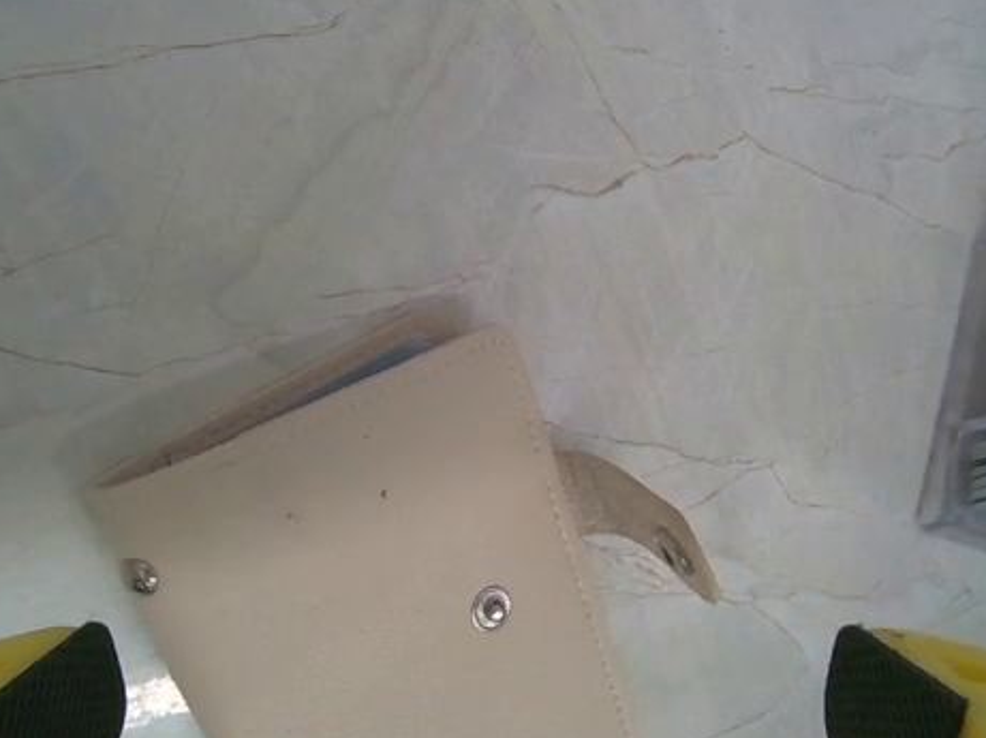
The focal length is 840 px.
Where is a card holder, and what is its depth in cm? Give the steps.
Pixel: (373, 610)
Opposite edges: (204, 727), (650, 492)
Span in the image = sqrt((650 - 204)^2 + (727 - 492)^2) = 504 px
True span ≈ 9.2 cm
Depth = focal length * true span / span in the image = 840 * 9.2 / 504 = 15.3 cm
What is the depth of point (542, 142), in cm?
18.2
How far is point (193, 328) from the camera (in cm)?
14.7
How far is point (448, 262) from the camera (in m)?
0.172
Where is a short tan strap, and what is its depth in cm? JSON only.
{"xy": [614, 503], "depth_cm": 17.4}
